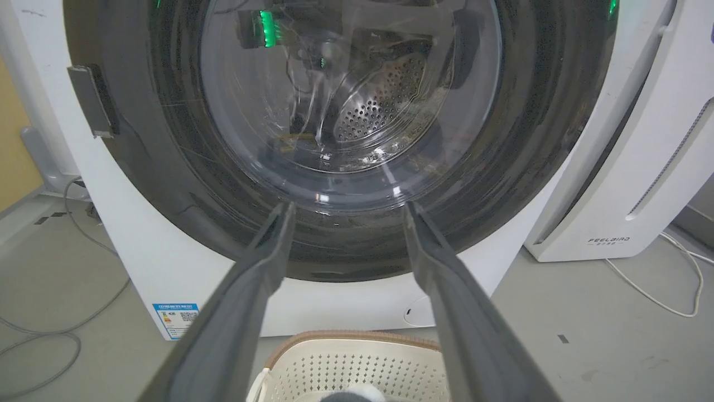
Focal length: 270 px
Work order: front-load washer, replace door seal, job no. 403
Which is closer to where the photo was taken from, the spot at pixel (x=278, y=112) or the white FEELBIRD appliance at (x=636, y=167)? Return JSON.
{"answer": "spot at pixel (x=278, y=112)"}

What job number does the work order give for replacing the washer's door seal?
The job number for the door seal replacement is 403.

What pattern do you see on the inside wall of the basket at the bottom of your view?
Rows of small holes

Find the distance between the spot at pixel (x=541, y=23) and the white FEELBIRD appliance at (x=636, y=167). Measure in inches. Roughly is fine. Return JSON.
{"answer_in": 23}

which one closer to camera, the spot at pixel (x=598, y=357) or the spot at pixel (x=142, y=14)? Return JSON.
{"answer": "spot at pixel (x=142, y=14)"}

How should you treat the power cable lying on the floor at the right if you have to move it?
Lift it gently without yanking it, so the plug and cord aren't damaged.

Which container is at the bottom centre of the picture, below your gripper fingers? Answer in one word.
Basket

